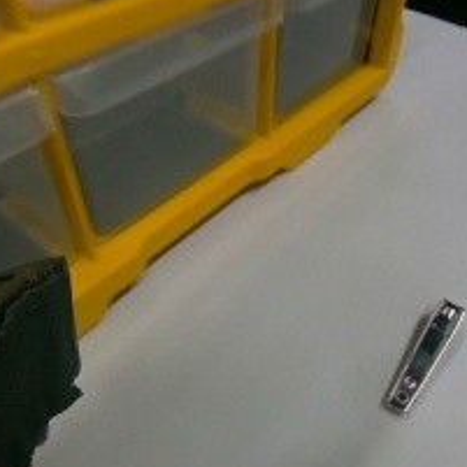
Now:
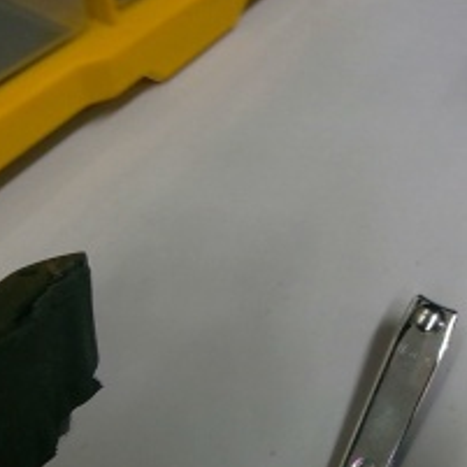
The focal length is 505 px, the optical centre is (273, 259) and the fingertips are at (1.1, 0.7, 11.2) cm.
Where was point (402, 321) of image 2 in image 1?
[434, 313]
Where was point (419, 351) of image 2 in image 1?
[444, 329]
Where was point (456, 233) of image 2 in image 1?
out of view
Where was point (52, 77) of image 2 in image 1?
[236, 167]
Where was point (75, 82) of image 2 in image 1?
[247, 170]
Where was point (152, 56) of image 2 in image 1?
[287, 156]
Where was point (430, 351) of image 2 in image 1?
[450, 329]
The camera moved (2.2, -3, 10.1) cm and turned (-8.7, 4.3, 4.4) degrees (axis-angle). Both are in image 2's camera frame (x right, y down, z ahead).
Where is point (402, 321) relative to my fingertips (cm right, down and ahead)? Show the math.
Same point in image 1: (434, 313)
Lens distortion: small
Corrected for the turn = (434, 313) rotated by (8.7, -4.3, -4.4) degrees = (393, 225)
Shift in y = 225 - 321 = -96 px
Pixels from centre = 225 - 259 = -34 px
Depth = (focal length · move down - pixels from centre · move ahead) / shift = (505 · (-3) - (-34) · 10.1) / (-96) = (-1515 - (-343.4)) / (-96) = -1171.6 / (-96) = 12.2 cm
Right of the camera = (x - centre x) · depth / focal length = (402 - 273) · 12.2 / 505 = 3.1 cm
Down from the camera = (y - centre y) · depth / focal length = (321 - 259) · 12.2 / 505 = 1.5 cm
Offset = (right, down, depth) - fingertips = (3.1, 1.5, 12.2) - (1.1, 0.7, 11.2) = (2.0, 0.8, 1.0) cm
Would the fingertips close on that exact spot? maybe
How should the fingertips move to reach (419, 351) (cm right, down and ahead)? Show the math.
Same point in image 1: (444, 329)
Lens distortion: small
Corrected for the turn = (444, 329) rotated by (8.7, -4.3, -4.4) degrees = (403, 240)
Shift in y = 240 - 351 = -111 px
Pixels from centre = 240 - 259 = -19 px
Depth = (focal length · move down - pixels from centre · move ahead) / shift = (505 · (-3) - (-19) · 10.1) / (-111) = (-1515 - (-191.9)) / (-111) = -1323.1 / (-111) = 11.9 cm
Right of the camera = (x - centre x) · depth / focal length = (419 - 273) · 11.9 / 505 = 3.4 cm
Down from the camera = (y - centre y) · depth / focal length = (351 - 259) · 11.9 / 505 = 2.2 cm
Offset = (right, down, depth) - fingertips = (3.4, 2.2, 11.9) - (1.1, 0.7, 11.2) = (2.3, 1.5, 0.7) cm
Would the fingertips close on that exact spot? maybe
